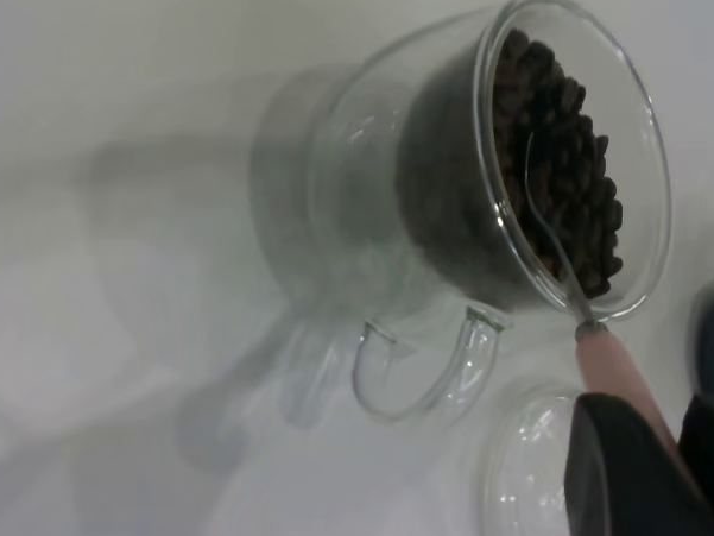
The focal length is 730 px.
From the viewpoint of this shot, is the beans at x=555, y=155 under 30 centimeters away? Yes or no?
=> yes
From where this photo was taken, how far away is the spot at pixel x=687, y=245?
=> approx. 39.7 centimeters
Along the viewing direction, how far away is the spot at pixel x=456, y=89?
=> approx. 17.9 centimeters
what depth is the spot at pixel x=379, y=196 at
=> approx. 24.5 centimeters
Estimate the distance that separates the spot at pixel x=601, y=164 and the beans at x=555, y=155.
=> approx. 2.0 centimeters
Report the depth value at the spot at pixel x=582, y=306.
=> approx. 17.8 centimeters
